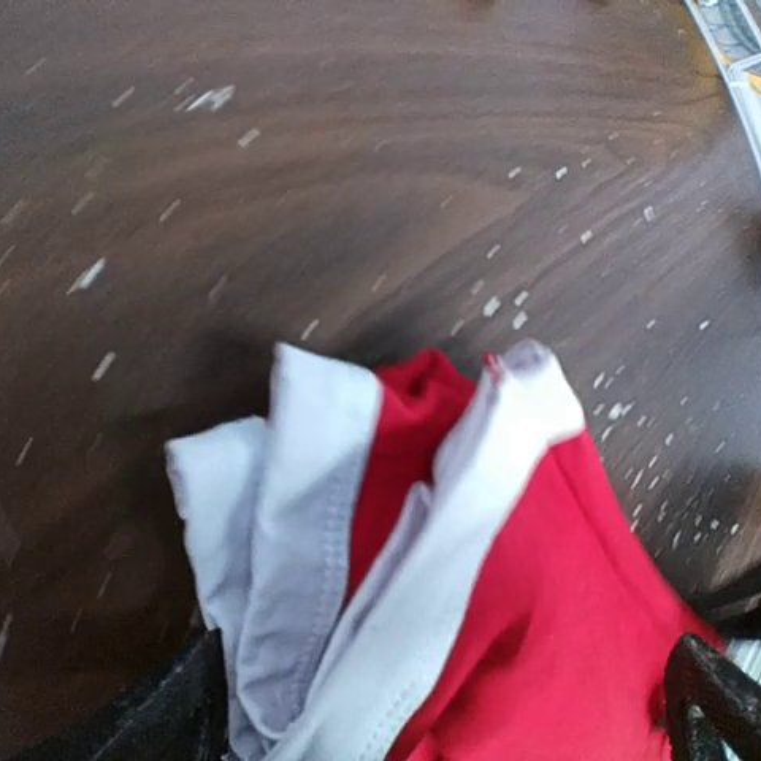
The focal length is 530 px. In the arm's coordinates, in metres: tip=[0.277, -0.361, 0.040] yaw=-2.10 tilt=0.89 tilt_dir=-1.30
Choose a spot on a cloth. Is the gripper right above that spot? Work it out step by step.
Cloth: pixel (420, 677)
Spot straight below the gripper: (438, 664)
Gap right in the image ≈ -0.003 m
Gap up in the image ≈ -0.002 m
Image right, in the arm's axes = (cos(yaw), sin(yaw)) = (cos(-2.10), sin(-2.10)) = (-0.505, -0.863)
Image up, in the arm's axes = (-sin(yaw), cos(yaw)) = (0.863, -0.505)
Move = gap right * image right + gap up * image up = -0.003 * (-0.505, -0.863) + (-0.002) * (0.863, -0.505) = (0.000, 0.004) m
Target = tip + move = (0.277, -0.361) + (0.000, 0.004) = (0.277, -0.357) m
Distance to move = sqrt(0.000^2 + 0.004^2) = 0.004 m
Lined up (within 0.02 m)? 0.004 < 0.02, so yes
